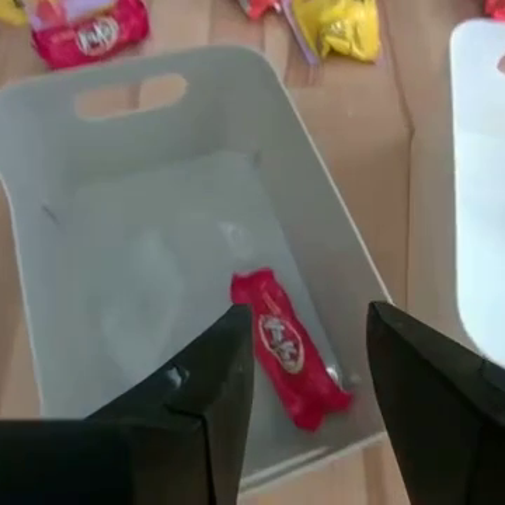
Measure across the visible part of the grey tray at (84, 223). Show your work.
Real size ≈ 13.9 cm
Edges: (23, 311), (360, 234)
Size in the image = √((360 − 23)² + (311 − 234)²) = 346 px
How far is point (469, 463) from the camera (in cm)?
6.5
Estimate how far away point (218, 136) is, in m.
0.276
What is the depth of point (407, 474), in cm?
8.6
